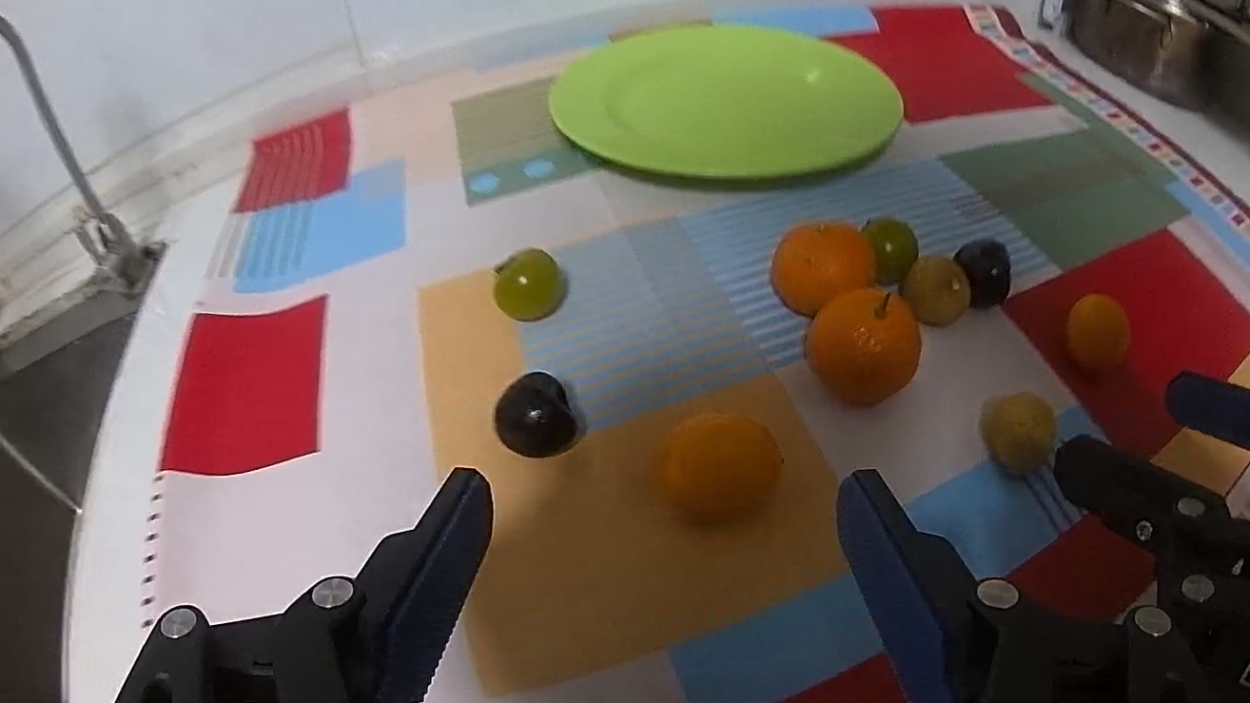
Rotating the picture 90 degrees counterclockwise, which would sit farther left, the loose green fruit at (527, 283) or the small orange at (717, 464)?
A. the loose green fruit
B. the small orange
A.
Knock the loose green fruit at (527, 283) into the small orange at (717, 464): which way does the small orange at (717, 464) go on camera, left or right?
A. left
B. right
B.
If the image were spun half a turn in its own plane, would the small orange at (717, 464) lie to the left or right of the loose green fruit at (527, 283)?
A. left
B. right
A.
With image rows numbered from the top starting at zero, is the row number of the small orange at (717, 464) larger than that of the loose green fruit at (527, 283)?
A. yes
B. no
A.
